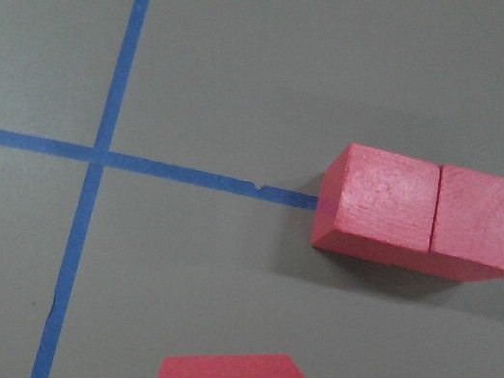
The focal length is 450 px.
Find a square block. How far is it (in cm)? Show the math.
Location: (378, 199)
Opposite edges: (321, 192), (433, 218)
Apparent size = √((433 − 321)² + (218 − 192)²) = 115 px
True size ≈ 6.2 cm
Distance from the camera = focal length × true size ÷ apparent size = 450 × 6.2 ÷ 115 = 24.3 cm
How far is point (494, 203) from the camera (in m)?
0.235
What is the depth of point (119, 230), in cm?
27.7
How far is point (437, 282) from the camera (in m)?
0.276
